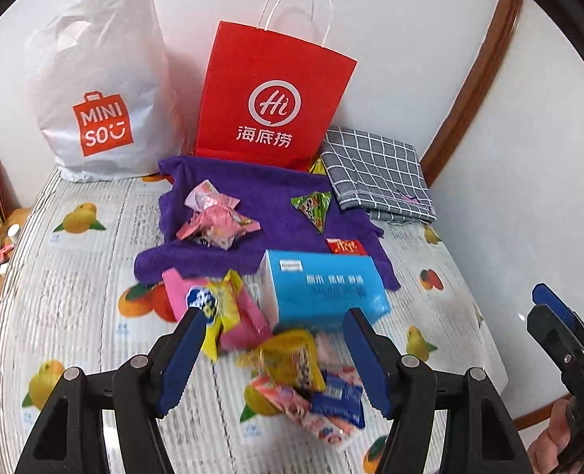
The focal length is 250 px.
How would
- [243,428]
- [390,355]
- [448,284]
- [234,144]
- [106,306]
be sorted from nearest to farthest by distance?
[390,355] < [243,428] < [106,306] < [234,144] < [448,284]

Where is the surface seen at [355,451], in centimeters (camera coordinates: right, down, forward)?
(7.8, 24.2, 20.0)

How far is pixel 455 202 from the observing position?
0.667m

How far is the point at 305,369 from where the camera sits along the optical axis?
0.695ft

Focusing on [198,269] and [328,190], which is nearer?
[198,269]

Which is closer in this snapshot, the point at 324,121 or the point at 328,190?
the point at 324,121

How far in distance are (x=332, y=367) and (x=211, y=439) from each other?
5.96 inches

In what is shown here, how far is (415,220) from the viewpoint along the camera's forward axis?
0.567 metres

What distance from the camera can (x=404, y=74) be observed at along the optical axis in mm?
488

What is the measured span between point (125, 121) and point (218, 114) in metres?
0.147

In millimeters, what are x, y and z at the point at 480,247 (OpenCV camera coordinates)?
(561, 25, 586)

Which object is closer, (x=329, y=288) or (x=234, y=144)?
(x=329, y=288)

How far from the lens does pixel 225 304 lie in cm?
21.8

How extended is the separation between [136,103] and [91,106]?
0.074m

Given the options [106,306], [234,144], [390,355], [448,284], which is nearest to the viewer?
[390,355]

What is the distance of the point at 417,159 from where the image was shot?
0.640 metres

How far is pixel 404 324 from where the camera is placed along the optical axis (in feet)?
1.158

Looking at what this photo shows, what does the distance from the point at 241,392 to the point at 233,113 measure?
38.6 cm

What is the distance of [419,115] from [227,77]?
558mm

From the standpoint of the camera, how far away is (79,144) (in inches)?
10.12

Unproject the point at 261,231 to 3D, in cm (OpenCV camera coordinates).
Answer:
(-4.6, -0.8, 37.3)

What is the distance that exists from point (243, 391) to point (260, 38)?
44.3cm

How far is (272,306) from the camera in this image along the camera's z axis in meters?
0.252
